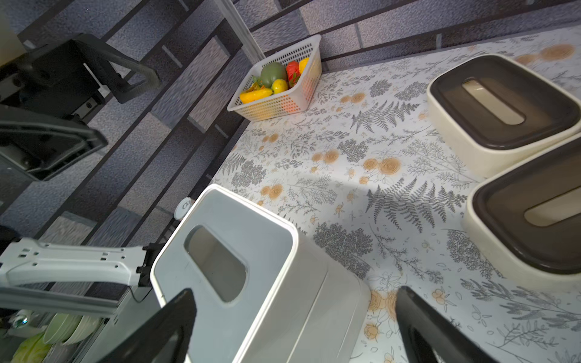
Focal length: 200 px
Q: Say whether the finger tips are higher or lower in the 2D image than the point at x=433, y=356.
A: higher
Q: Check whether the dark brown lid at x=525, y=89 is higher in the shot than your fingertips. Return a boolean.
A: true
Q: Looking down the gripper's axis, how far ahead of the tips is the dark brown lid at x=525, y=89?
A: 9.9 in
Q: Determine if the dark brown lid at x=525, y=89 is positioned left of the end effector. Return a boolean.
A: false
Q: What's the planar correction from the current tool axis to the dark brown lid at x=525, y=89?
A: right by 12.8 in / up by 2.8 in
